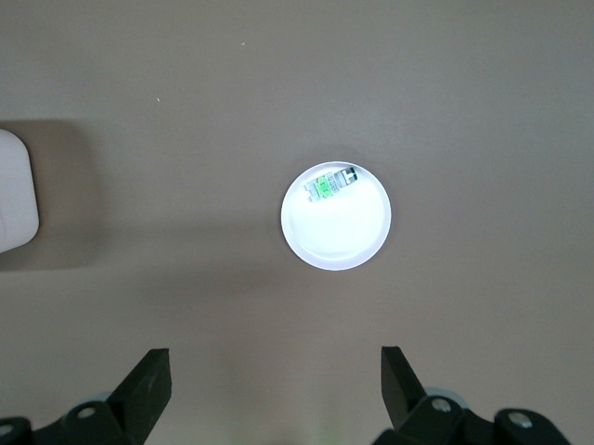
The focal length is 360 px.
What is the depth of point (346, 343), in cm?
65.4
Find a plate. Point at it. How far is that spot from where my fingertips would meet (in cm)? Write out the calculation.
Where the fingertips would meet: pixel (275, 354), depth ≈ 16.4 cm
Plate: pixel (335, 232), depth ≈ 62.1 cm
Ahead = object depth - fingertip depth = 62.1 - 16.4 = 45.7 cm
Right of the fingertips ≈ 7.3 cm
Down from the fingertips ≈ -4.6 cm
Total distance = sqrt(ahead^2 + right^2 + down^2) = sqrt(45.7^2 + 7.3^2 + (-4.6)^2) = 46.5 cm
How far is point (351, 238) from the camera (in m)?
0.622
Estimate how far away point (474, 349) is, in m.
0.654
